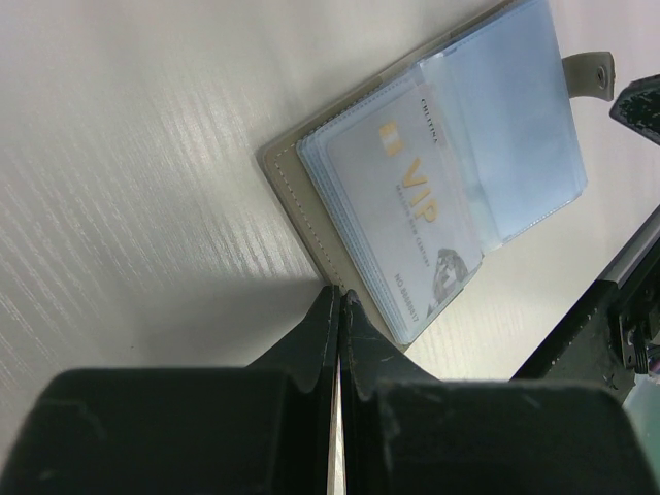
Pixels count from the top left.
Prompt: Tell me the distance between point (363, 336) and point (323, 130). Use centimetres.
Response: 7.0 centimetres.

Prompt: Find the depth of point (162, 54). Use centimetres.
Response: 10.9 centimetres.

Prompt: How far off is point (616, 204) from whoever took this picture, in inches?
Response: 12.0 inches.

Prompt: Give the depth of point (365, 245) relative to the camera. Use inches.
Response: 5.8 inches.

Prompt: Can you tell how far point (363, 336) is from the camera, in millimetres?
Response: 97 millimetres.

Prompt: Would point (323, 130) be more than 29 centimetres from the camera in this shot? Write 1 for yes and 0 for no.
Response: 0

